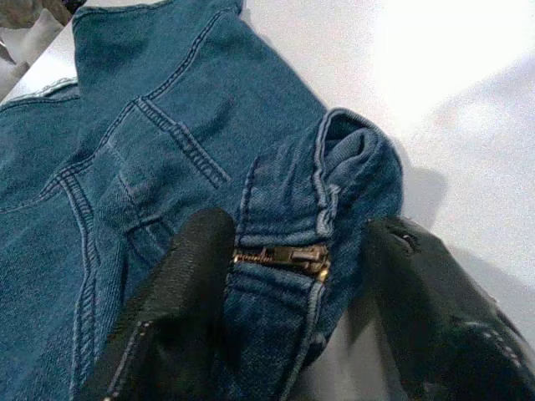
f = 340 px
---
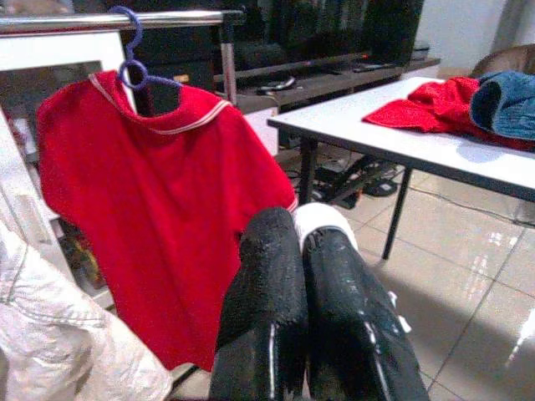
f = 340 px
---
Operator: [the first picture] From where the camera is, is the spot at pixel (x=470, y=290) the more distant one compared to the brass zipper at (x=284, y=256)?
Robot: No.
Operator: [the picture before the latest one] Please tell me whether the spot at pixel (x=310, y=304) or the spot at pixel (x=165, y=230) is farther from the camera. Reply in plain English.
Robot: I'd go with the spot at pixel (x=165, y=230).
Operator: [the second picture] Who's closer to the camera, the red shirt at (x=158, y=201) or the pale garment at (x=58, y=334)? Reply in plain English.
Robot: The pale garment.
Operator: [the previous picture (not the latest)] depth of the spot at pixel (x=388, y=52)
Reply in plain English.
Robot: Its depth is about 0.144 m.
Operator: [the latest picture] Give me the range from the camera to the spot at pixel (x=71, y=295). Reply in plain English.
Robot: The camera is 0.383 m from the spot at pixel (x=71, y=295).
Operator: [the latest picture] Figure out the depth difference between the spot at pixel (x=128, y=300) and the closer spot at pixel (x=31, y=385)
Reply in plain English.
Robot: That's about 0.244 m.
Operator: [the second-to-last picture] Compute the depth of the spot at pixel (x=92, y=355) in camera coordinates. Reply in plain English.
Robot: Its depth is about 0.103 m.
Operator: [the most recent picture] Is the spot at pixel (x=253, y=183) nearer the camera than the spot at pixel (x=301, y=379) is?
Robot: No.
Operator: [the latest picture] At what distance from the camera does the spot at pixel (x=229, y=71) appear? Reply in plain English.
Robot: It's about 0.610 m away.
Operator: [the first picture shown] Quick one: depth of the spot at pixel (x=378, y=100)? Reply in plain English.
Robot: The depth is 0.132 m.
